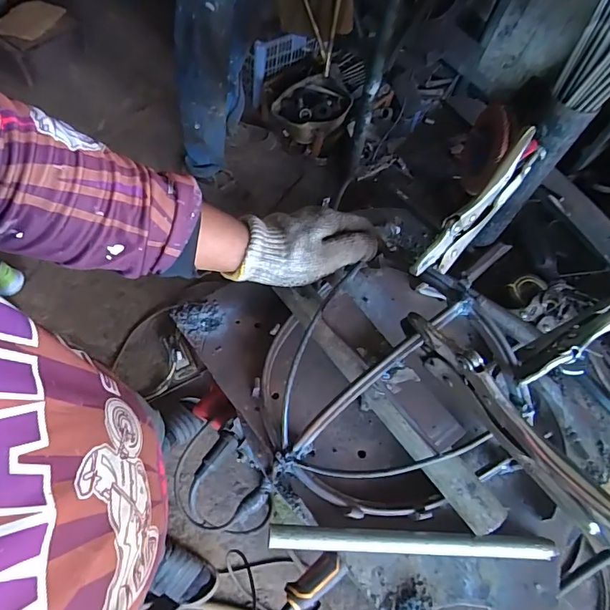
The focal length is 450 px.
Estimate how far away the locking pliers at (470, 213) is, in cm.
41.1
